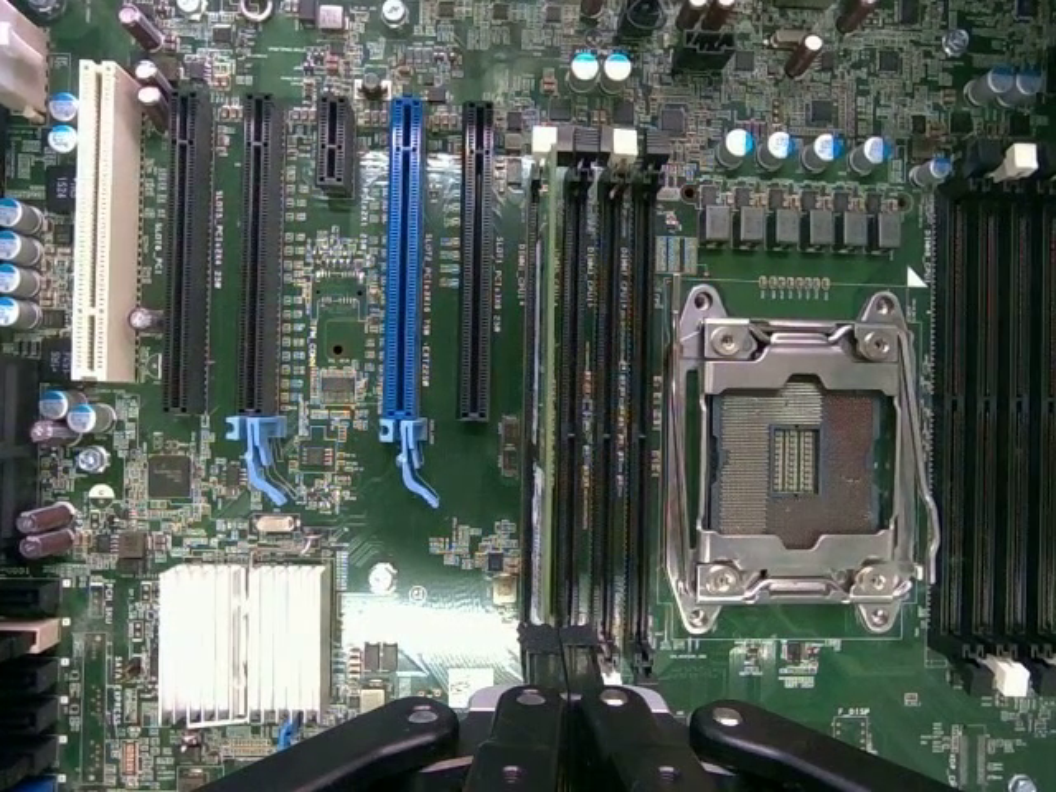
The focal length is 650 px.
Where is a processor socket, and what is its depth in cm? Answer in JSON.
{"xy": [801, 454], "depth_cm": 19.4}
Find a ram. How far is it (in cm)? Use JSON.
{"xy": [540, 414], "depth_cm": 18.9}
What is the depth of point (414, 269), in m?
0.187
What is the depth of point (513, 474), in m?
0.192
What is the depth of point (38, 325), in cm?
18.5
